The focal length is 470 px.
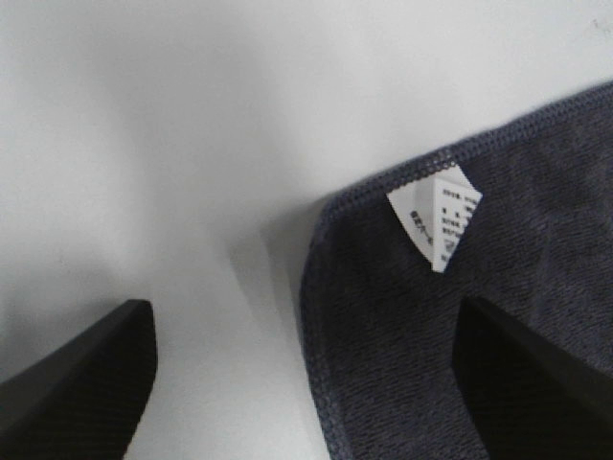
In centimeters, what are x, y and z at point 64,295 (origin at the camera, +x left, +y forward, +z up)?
(6.2, 12.4, -2.2)

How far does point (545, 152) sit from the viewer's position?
157 millimetres

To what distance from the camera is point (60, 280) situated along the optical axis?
0.405 ft

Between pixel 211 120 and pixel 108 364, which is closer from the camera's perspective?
pixel 108 364

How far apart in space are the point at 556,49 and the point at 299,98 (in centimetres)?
8.9

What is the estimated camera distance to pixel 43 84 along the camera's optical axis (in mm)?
121

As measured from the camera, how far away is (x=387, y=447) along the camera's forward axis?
0.480 ft

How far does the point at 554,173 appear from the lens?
0.517ft

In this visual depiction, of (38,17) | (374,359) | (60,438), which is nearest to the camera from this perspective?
(60,438)

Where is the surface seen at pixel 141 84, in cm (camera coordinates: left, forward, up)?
(4.4, 12.7, 3.3)

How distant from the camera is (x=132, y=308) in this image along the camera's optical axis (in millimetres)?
109

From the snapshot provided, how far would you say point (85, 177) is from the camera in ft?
0.408

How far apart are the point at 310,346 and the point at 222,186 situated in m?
0.054

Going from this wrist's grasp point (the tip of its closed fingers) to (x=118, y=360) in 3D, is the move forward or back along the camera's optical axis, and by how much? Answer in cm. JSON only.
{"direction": "back", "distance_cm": 2.3}

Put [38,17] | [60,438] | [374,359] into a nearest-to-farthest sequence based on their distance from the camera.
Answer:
[60,438] → [38,17] → [374,359]

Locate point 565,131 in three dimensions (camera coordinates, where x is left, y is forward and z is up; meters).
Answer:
(-0.087, 0.158, 0.026)

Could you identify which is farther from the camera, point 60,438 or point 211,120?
point 211,120

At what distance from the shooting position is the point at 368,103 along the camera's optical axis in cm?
14.2

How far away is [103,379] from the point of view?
0.092 m

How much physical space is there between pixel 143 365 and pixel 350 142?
8.2cm

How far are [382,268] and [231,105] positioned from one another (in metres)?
0.066

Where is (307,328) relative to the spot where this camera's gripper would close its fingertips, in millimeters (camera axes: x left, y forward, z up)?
(-1, 19, -3)

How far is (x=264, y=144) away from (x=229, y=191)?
0.017 meters

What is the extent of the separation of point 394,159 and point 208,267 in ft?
0.211

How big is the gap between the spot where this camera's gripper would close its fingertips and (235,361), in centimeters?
2.7

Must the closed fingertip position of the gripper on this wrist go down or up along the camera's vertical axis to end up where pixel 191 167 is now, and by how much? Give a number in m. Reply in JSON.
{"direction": "up", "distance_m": 0.043}
